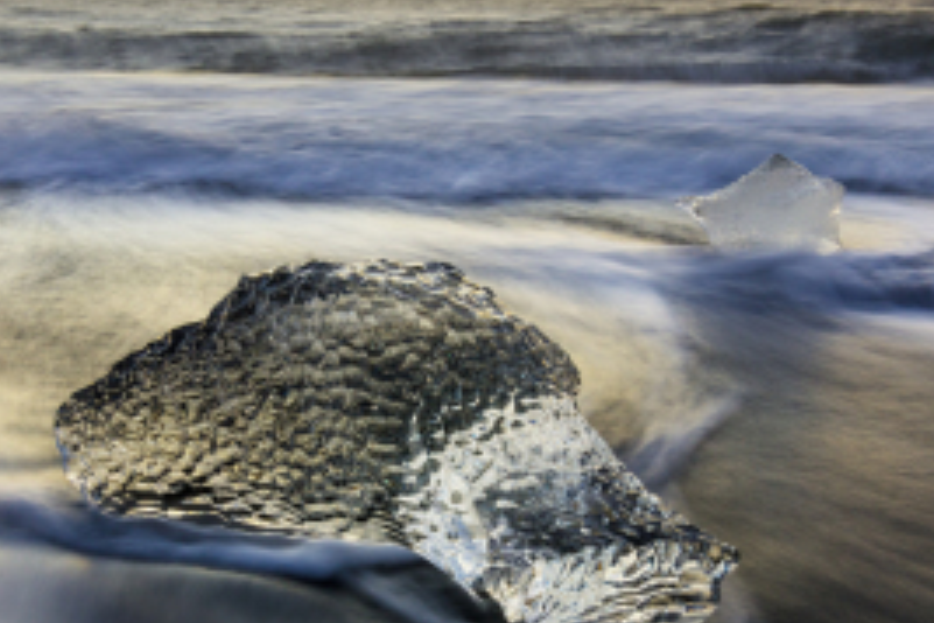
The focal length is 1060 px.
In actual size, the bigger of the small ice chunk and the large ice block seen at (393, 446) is the large ice block.
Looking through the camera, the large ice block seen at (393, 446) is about 149 cm away.
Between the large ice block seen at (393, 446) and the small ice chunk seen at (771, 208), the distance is 239 cm.
